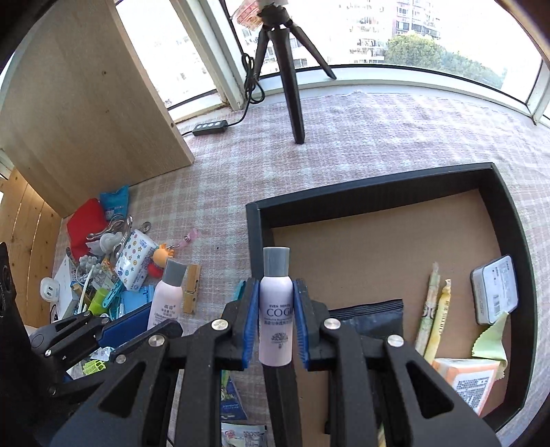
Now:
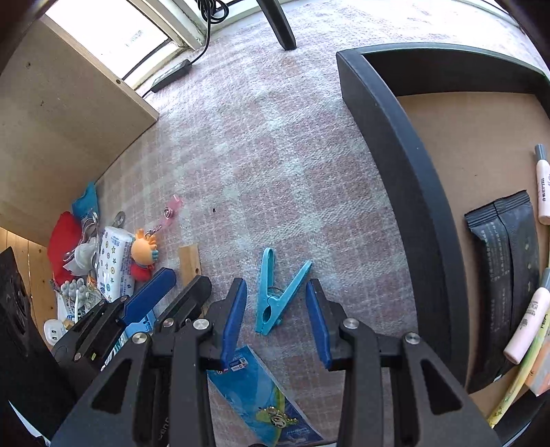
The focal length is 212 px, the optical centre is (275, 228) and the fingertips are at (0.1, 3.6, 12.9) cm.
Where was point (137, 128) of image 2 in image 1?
[174, 162]
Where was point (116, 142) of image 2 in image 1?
[155, 165]
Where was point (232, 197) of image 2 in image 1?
[231, 244]
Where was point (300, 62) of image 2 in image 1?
[301, 158]
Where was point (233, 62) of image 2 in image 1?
[258, 140]
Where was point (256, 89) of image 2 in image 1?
[266, 173]
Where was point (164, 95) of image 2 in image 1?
[201, 144]
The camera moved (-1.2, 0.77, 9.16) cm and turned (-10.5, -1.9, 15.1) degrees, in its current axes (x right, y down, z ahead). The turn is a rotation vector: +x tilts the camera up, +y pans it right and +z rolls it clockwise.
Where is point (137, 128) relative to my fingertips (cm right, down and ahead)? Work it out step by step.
Match in image 1: (174, 162)
Lens distortion: too large to triangulate
Depth by eye ~ 19.1 cm
Right of the camera ~ -16.5 cm
Down from the camera ~ -11.9 cm
Offset = (right, down, depth) - fingertips = (-16.5, -11.9, 19.1) - (0.1, 3.6, 12.9) = (-16.6, -15.5, 6.2) cm
If I closed now, would that point be between the fingertips? no
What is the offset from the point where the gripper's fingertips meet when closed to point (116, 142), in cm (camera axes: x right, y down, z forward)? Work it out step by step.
Match in image 1: (155, 165)
Lens distortion: too large to triangulate
Depth by eye ~ 19.4 cm
Right of the camera ~ -20.1 cm
Down from the camera ~ -10.9 cm
Offset = (right, down, depth) - fingertips = (-20.1, -10.9, 19.4) - (0.1, 3.6, 12.9) = (-20.2, -14.5, 6.5) cm
If I closed now, would that point be between the fingertips? no
